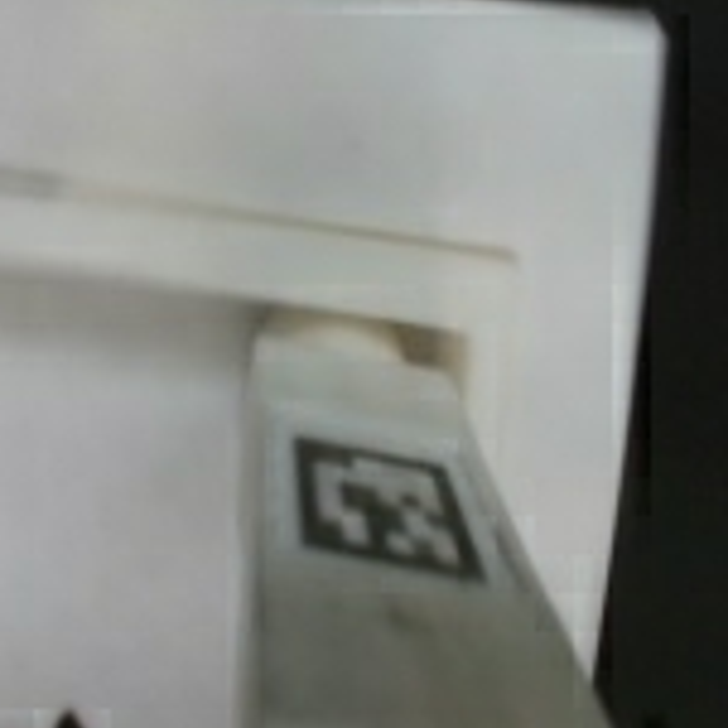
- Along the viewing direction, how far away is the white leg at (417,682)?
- About 0.067 m.
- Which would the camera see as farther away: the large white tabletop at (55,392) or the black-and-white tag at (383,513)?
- The large white tabletop.
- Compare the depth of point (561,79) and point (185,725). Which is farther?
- Point (185,725).
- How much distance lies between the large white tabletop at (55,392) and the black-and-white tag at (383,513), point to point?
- About 0.084 m.
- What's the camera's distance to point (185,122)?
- About 0.112 m.
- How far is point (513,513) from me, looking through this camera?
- About 0.127 m.
